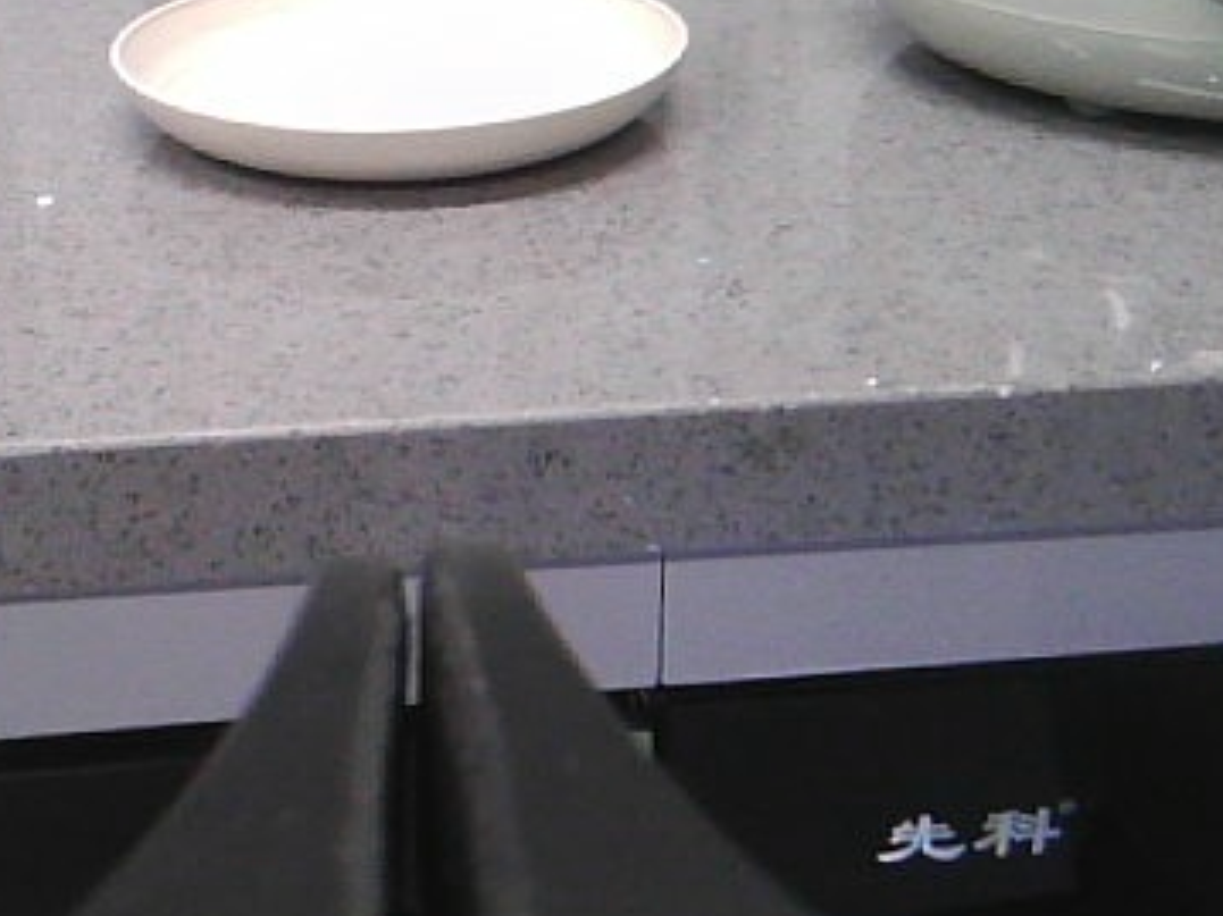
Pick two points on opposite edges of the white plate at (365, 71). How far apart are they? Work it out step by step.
True span ≈ 18.5 cm
Edges: (117, 71), (672, 71)
Span in the image = 672 - 117 = 555 px
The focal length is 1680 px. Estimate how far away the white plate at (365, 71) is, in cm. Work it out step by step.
Depth = focal length * true span / span in the image = 1680 * 18.5 / 555 = 56.0 cm
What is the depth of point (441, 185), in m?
0.518
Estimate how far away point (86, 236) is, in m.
0.496
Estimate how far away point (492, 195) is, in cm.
51.2
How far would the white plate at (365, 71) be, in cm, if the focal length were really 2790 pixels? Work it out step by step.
Depth = focal length * true span / span in the image = 2790 * 18.5 / 555 = 93.0 cm
